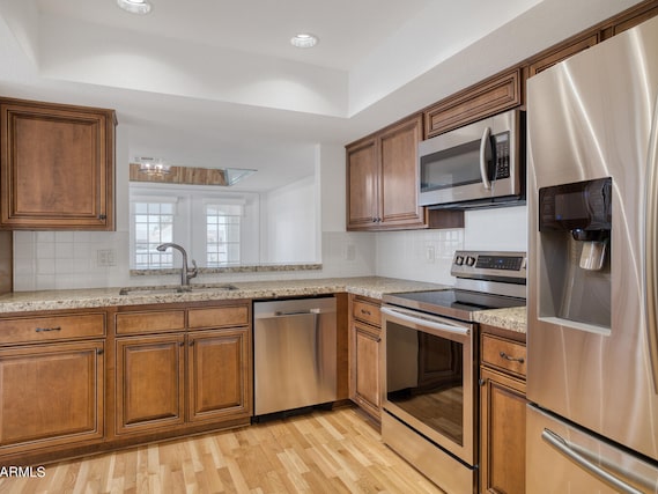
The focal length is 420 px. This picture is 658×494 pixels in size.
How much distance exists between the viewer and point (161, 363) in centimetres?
254

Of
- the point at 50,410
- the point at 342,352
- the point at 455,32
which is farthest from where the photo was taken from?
the point at 342,352

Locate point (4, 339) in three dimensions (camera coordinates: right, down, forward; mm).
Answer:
(-1705, 486, 2229)

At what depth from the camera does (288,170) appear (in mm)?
5297

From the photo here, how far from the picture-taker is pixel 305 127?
309 centimetres

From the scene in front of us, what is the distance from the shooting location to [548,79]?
132 cm

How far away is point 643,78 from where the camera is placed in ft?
3.43

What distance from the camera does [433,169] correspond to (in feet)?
8.19

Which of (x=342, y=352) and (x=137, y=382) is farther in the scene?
(x=342, y=352)

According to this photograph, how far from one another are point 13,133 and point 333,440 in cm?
263

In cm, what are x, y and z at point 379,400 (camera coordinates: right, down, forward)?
(31, 95, 260)

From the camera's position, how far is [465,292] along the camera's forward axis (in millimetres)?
2525

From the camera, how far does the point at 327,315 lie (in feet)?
9.60

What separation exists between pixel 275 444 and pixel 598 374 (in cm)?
192

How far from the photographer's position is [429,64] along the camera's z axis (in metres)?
2.08

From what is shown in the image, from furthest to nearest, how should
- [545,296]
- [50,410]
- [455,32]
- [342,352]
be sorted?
[342,352] > [50,410] > [455,32] > [545,296]

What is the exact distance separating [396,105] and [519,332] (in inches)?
62.4

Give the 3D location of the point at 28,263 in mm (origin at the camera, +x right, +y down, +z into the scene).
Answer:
(-1951, 105, 2754)

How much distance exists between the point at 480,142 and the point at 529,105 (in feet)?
2.34

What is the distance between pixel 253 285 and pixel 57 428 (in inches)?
56.0

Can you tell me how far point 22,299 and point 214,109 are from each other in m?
1.55

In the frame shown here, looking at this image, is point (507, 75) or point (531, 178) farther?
point (507, 75)

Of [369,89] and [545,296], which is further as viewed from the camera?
[369,89]
